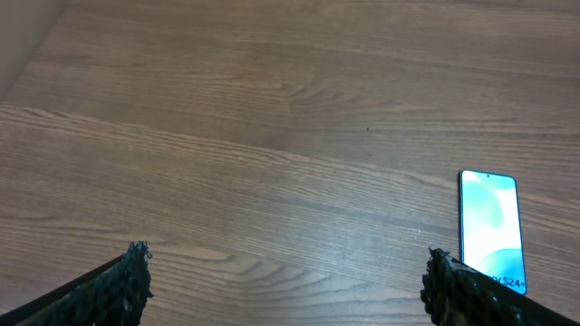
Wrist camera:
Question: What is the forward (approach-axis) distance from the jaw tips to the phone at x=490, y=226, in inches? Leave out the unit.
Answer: 9.6

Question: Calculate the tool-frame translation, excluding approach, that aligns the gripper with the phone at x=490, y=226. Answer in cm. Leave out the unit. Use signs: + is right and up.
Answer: 26.8, -17.6

